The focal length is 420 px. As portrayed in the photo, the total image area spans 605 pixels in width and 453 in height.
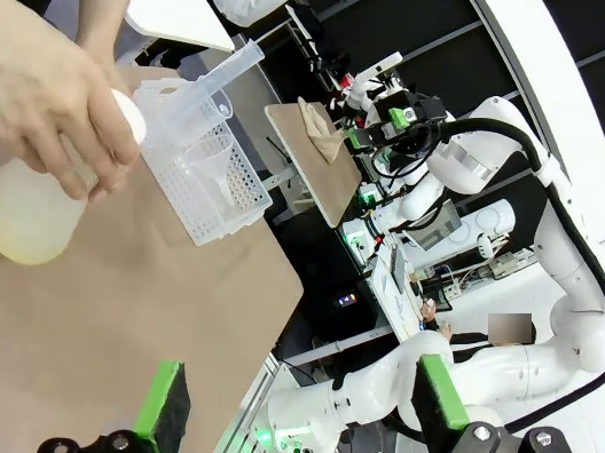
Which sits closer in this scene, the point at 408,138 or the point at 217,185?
the point at 408,138

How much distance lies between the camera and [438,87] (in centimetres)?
449.3

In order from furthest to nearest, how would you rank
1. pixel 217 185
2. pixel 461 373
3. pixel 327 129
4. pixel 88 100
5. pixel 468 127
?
pixel 327 129
pixel 217 185
pixel 461 373
pixel 468 127
pixel 88 100

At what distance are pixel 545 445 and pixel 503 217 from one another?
15.172 ft

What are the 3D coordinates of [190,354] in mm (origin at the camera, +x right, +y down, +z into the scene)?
(-154, 175, 538)

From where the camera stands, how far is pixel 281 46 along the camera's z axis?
4.706 metres

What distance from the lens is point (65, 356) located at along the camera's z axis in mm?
368

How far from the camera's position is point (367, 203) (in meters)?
2.573

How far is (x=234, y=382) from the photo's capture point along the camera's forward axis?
23.10 inches

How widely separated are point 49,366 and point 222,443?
0.450m

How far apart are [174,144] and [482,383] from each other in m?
0.673

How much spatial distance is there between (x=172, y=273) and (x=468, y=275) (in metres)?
4.852

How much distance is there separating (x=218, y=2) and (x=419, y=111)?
2.120m

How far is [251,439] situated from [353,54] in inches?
182.88

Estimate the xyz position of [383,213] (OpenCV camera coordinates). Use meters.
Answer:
(0.369, -0.062, 1.873)

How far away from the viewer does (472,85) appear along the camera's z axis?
4.358 metres

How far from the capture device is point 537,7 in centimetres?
354.2

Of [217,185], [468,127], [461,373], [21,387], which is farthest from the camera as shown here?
[217,185]

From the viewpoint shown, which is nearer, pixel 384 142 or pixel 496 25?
pixel 384 142

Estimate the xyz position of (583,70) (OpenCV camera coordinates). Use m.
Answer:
(3.105, -1.792, 3.625)

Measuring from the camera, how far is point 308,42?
161.28 inches

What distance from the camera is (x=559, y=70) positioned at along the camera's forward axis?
3.716m
